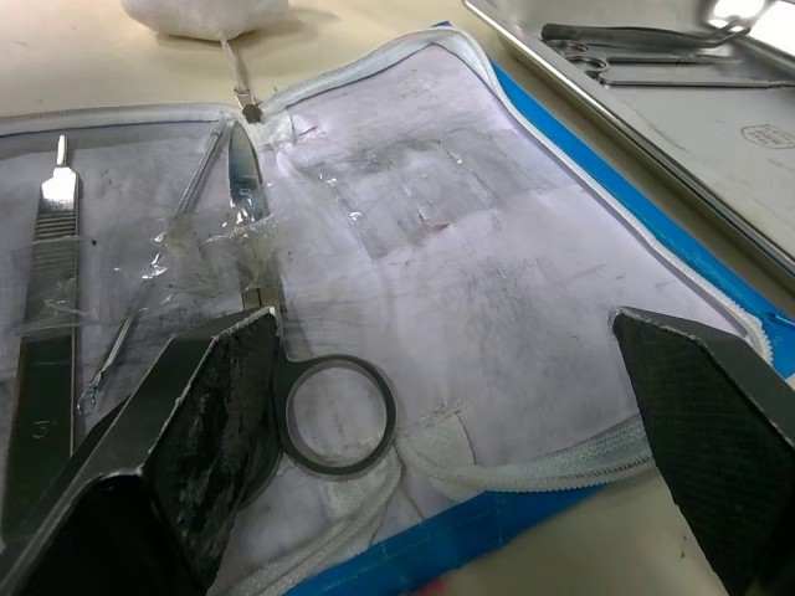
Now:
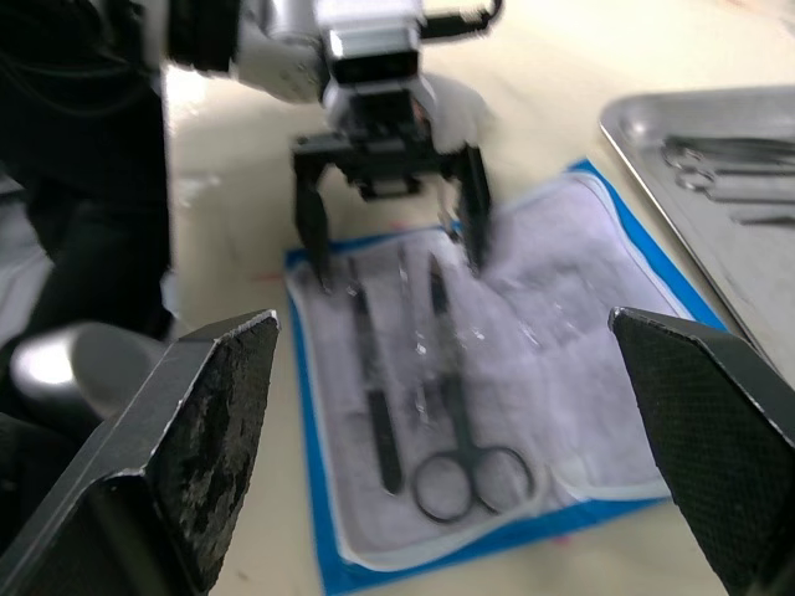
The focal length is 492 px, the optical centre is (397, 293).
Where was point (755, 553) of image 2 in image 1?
on the gripper
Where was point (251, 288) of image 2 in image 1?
out of view
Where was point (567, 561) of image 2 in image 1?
out of view
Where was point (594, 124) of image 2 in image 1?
[458, 15]
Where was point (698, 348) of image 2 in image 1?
on the gripper
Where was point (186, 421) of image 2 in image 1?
on the gripper
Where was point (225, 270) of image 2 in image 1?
out of view
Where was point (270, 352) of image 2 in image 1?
on the gripper
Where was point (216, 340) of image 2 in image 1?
on the gripper
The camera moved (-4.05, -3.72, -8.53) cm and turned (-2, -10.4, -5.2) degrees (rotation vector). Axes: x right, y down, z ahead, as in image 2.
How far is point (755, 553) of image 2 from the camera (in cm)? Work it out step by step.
In image 1: it moves with the camera, so can't triangulate
Depth by eye ≈ 6.2 cm
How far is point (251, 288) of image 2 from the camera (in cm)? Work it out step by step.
In image 1: out of view, so can't triangulate
Depth by eye ≈ 23.4 cm
